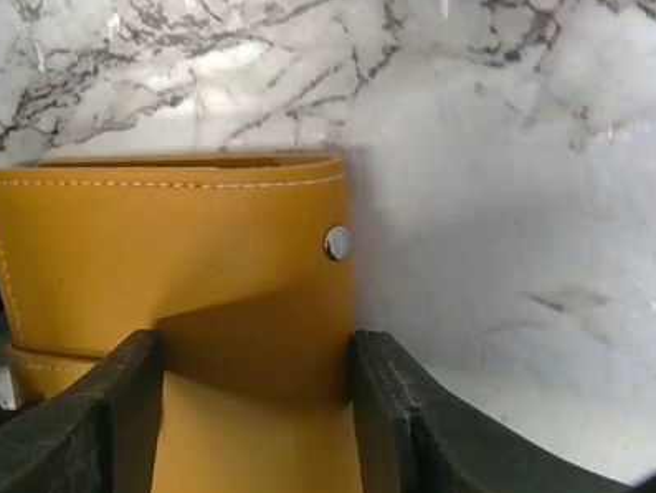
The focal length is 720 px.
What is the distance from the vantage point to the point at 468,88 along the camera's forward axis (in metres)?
0.132

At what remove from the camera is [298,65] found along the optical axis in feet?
0.452

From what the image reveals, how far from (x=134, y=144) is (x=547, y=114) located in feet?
0.275

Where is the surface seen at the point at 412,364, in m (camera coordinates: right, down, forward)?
(0.014, 0.020, 0.120)

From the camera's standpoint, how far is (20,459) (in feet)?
0.261

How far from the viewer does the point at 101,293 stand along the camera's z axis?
146 mm

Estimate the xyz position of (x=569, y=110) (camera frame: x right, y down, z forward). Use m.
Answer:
(0.042, -0.024, 0.128)

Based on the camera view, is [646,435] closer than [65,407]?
No

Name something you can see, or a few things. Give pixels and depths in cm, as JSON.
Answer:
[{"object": "card holder", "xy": [167, 252], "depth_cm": 13.8}]

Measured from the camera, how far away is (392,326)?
0.152 metres

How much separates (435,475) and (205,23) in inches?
3.92

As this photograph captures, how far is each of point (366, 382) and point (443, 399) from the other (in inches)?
0.95

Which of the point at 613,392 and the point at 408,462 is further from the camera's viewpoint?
the point at 613,392

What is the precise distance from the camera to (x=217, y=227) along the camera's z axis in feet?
0.439

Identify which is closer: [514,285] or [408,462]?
[408,462]

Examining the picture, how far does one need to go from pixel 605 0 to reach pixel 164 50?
0.082 meters

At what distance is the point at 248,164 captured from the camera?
143 millimetres

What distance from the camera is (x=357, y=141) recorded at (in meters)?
0.140
